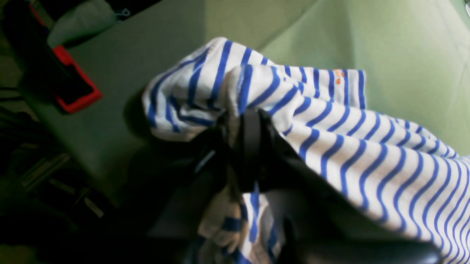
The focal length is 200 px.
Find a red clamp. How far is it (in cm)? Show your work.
Pixel: (75, 85)
Edge pixels: (26, 72), (60, 45)
Apparent span = √((60 - 26)² + (72 - 45)²) = 43 px
Actual span ≈ 3.4 cm
Depth = focal length · actual span / apparent span = 200 · 3.4 / 43 = 15.8 cm
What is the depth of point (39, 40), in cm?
13.9
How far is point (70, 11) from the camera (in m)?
0.185
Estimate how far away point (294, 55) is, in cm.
23.1
